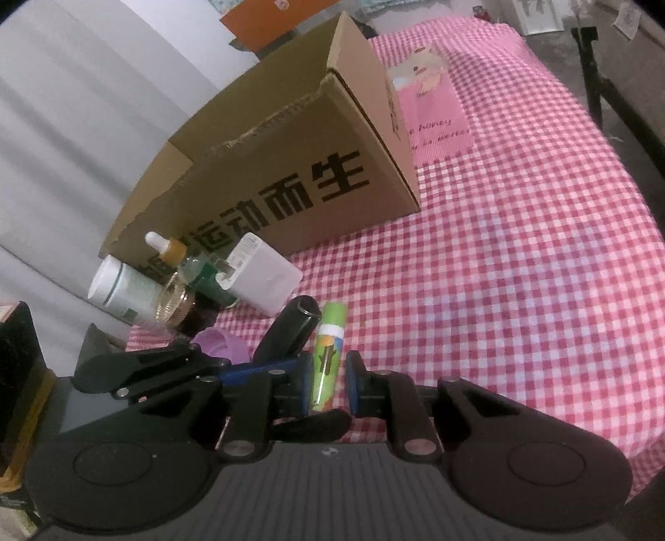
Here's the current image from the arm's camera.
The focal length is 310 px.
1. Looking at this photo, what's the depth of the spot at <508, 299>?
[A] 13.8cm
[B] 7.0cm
[A] 13.8cm
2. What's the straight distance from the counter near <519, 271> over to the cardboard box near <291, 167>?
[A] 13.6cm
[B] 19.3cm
[A] 13.6cm
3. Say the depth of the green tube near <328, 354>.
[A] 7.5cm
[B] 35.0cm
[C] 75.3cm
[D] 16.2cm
[D] 16.2cm
